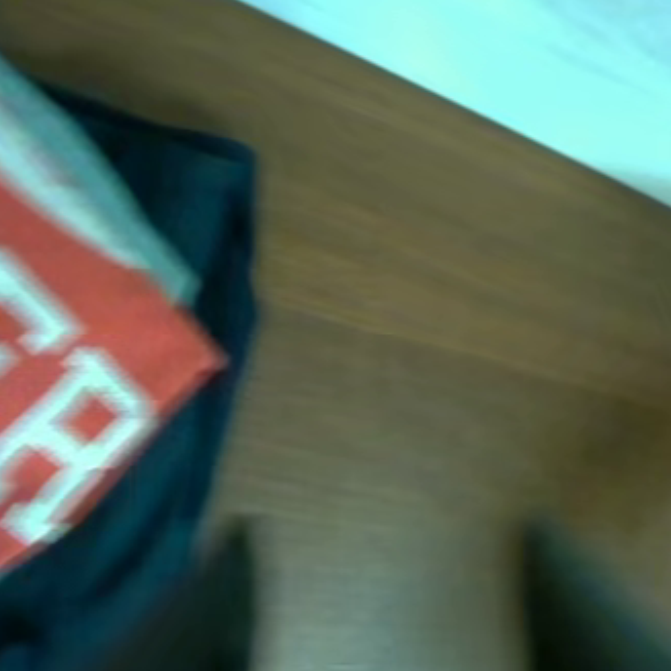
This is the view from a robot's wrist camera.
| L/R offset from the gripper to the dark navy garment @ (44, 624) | Left 13.0 cm. |
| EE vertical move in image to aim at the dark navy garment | Down. |
